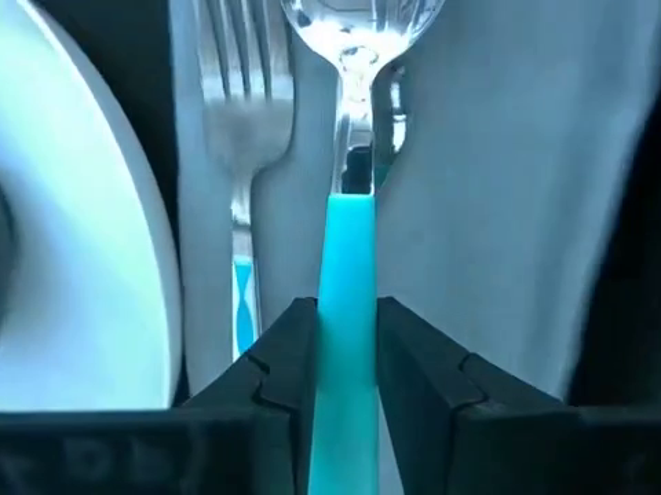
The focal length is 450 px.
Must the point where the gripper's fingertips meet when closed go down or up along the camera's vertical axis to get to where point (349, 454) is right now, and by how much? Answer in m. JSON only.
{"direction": "down", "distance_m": 0.026}

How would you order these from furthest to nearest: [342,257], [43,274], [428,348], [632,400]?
[43,274] → [632,400] → [342,257] → [428,348]

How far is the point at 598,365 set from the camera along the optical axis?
0.422ft

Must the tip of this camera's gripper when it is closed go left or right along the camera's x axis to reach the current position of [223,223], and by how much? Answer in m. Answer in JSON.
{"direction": "left", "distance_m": 0.041}

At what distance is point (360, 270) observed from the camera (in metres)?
0.104

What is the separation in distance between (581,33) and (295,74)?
0.072 m

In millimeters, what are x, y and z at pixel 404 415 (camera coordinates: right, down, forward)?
(14, 31, 83)

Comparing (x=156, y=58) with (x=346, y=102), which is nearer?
(x=346, y=102)

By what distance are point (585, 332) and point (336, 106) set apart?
9.4cm

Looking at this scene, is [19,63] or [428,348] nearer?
[428,348]

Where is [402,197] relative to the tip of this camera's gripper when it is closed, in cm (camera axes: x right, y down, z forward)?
(1.4, -3.3, 2.0)

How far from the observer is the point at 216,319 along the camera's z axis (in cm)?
15.9

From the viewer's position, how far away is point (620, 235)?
11.8cm

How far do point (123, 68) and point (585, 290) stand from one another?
0.512 feet

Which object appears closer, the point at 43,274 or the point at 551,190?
the point at 551,190

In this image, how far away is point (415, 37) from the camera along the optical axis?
0.110 m

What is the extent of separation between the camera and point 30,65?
14.7 centimetres

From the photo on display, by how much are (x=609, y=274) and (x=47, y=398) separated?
21.8cm

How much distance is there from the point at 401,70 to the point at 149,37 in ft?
0.267

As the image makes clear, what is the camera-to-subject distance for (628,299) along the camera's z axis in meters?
0.122

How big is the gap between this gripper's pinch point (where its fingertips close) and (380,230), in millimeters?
36

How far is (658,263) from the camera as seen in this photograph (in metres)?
0.117

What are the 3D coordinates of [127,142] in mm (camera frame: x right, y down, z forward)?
(-64, -33, 138)

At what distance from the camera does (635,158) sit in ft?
0.367

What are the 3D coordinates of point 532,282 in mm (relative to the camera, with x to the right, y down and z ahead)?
(56, 10, 126)

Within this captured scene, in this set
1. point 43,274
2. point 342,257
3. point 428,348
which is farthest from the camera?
point 43,274
